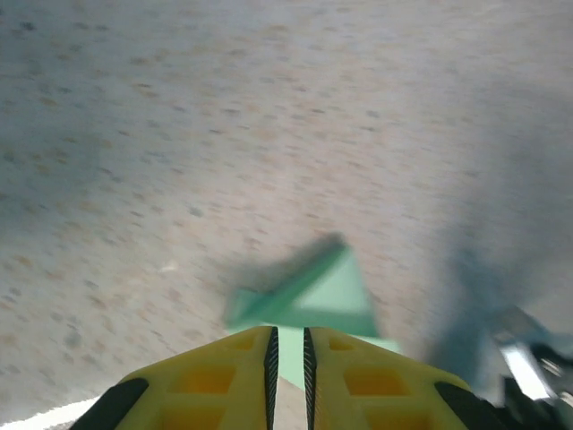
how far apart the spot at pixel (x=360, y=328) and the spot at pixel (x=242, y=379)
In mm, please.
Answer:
150 millimeters
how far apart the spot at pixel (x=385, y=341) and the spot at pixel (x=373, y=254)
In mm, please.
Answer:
58 millimeters
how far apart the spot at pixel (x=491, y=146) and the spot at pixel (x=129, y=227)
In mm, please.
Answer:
255 millimeters
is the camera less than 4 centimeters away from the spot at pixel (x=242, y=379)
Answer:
no
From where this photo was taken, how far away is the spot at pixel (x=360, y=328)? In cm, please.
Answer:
20.0 centimeters
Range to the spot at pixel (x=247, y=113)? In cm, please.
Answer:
14.9 centimeters
